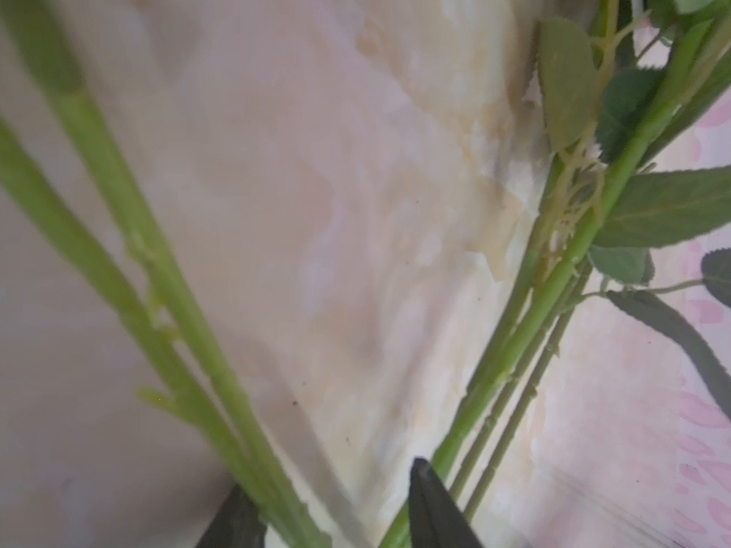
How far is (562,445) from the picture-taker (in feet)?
0.774

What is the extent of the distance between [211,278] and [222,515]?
4.3cm

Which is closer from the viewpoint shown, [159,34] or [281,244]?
[159,34]

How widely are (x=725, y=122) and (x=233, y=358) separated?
0.382 metres

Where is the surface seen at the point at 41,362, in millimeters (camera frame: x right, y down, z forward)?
(-56, 14, 61)

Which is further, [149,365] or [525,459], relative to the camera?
[525,459]

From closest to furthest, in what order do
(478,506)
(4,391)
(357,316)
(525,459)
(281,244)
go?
1. (4,391)
2. (281,244)
3. (357,316)
4. (478,506)
5. (525,459)

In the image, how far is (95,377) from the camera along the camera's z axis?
0.220ft

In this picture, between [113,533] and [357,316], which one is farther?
[357,316]

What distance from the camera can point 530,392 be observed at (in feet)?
0.633

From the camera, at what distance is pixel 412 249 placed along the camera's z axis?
11.6 centimetres

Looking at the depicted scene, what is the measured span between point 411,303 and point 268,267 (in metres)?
0.052

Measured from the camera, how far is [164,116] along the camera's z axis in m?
0.065

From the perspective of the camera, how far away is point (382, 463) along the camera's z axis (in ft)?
0.421

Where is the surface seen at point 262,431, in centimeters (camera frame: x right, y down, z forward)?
(-2.6, 3.7, 9.4)

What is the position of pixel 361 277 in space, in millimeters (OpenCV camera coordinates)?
(-2, 1, 105)

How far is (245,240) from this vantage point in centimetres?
8.1

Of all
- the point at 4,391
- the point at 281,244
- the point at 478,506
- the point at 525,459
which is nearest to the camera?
the point at 4,391

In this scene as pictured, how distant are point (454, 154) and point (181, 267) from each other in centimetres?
8.6

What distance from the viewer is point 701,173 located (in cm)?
9.8

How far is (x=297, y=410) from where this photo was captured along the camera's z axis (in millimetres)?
100

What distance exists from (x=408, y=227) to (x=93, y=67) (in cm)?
8.1

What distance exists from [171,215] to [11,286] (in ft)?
0.088
